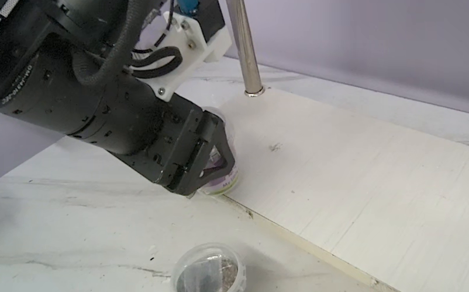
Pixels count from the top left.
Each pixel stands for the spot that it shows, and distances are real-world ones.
(1) Calculate the distance from the spot at <400, 85> to the spot at <102, 23>.
Solution: ~0.554 m.
(2) Please estimate how far the spot at <61, 66> lies from the spot at <72, 11>.
Solution: ~0.033 m.
(3) Distance from the spot at <245, 241> to the spot at <138, 1>?
Solution: ~0.304 m.
